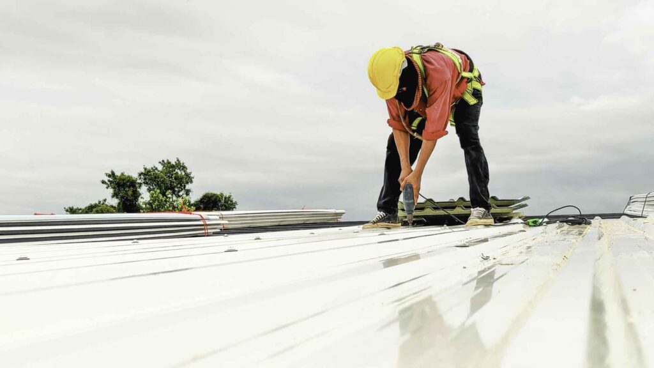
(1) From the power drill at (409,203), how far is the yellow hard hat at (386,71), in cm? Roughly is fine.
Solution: around 74cm
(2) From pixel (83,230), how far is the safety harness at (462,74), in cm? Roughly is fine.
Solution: around 224cm
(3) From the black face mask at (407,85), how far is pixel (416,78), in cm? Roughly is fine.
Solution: around 6cm
